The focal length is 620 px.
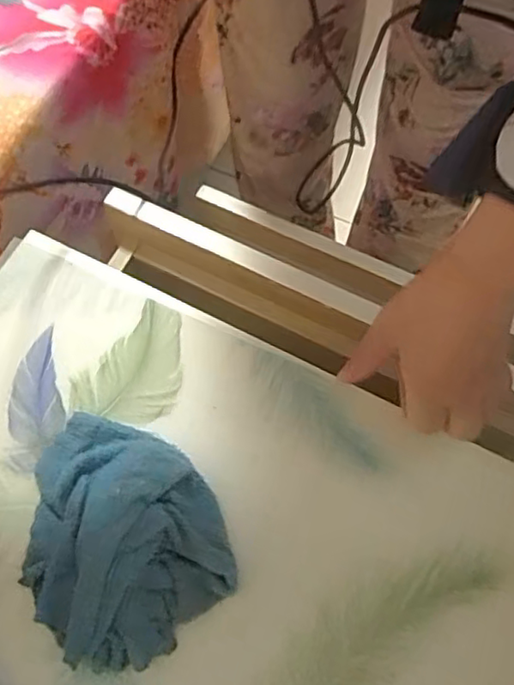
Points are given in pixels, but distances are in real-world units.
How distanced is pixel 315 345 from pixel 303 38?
1.013 feet

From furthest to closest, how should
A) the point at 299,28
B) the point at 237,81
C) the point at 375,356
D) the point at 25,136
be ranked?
the point at 237,81, the point at 299,28, the point at 25,136, the point at 375,356

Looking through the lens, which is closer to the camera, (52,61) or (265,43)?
(52,61)

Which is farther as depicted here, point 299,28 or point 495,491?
point 299,28

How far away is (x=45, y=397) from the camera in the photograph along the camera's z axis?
46.0 cm

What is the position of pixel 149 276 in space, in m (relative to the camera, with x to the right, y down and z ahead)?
(-0.102, -0.063, 0.584)

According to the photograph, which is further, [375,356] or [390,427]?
[390,427]

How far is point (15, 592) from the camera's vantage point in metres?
0.404

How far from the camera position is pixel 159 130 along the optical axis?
0.725 metres

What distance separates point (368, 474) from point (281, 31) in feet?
1.392

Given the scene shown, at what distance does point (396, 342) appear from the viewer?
0.406 m

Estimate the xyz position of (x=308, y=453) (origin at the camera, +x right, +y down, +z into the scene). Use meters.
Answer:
(0.036, 0.080, 0.452)

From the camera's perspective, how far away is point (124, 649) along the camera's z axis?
376mm

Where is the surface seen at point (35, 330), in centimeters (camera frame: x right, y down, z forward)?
(-17.7, -0.9, 48.3)

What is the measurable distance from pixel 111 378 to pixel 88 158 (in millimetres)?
274

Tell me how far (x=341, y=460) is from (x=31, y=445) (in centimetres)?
22.5

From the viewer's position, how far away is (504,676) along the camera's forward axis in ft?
1.320

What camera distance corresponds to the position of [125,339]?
483mm

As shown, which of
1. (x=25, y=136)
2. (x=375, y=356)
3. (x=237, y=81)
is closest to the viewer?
(x=375, y=356)

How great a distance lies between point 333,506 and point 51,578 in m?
0.196

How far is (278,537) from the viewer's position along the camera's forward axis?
0.433 metres

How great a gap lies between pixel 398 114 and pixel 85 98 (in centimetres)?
32.2

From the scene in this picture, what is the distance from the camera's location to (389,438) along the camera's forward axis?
45.7cm
